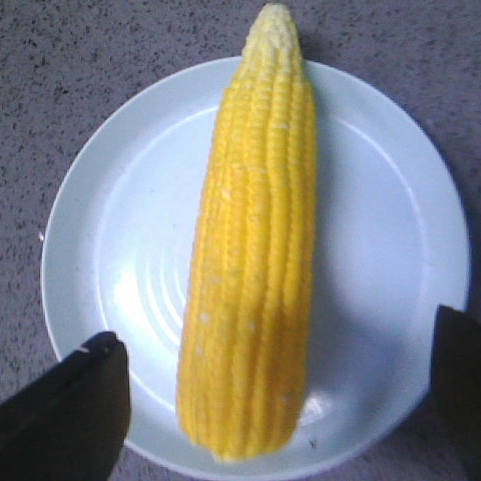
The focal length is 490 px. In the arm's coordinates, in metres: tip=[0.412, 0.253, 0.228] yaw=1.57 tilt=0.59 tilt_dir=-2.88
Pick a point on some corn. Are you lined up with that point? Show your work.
Corn: at (244, 343)
Spot straight below the gripper: (326, 349)
Error right in the image ≈ -0.026 m
Error up in the image ≈ 0.004 m
Image right, in the arm's axes = (cos(yaw), sin(yaw)) = (cos(1.57), sin(1.57)) = (0.001, 1.000)
Image up, in the arm's axes = (-sin(yaw), cos(yaw)) = (-1.000, 0.001)
Move = error right × image right + error up × image up = -0.026 × (0.001, 1.000) + 0.004 × (-1.000, 0.001) = (-0.004, -0.026) m
Goal = tip + move = (0.412, 0.253) + (-0.004, -0.026) = (0.408, 0.227) m
Distance to move = √((-0.004)² + (-0.026)²) = 0.026 m
Lined up (within 0.02 m)? 0.026 ≥ 0.02, so no
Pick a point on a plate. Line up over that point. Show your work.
Plate: at (391, 256)
Spot straight below the gripper: (326, 349)
Error right in the image ≈ 0.030 m
Error up in the image ≈ 0.040 m
Image right, in the arm's axes = (cos(yaw), sin(yaw)) = (cos(1.57), sin(1.57)) = (0.001, 1.000)
Image up, in the arm's axes = (-sin(yaw), cos(yaw)) = (-1.000, 0.001)
Move = error right × image right + error up × image up = 0.030 × (0.001, 1.000) + 0.040 × (-1.000, 0.001) = (-0.040, 0.030) m
Goal = tip + move = (0.412, 0.253) + (-0.040, 0.030) = (0.372, 0.283) m
Distance to move = √((-0.040)² + 0.030²) = 0.050 m
Lined up before the move (within 0.02 m)? 0.050 ≥ 0.02, so no
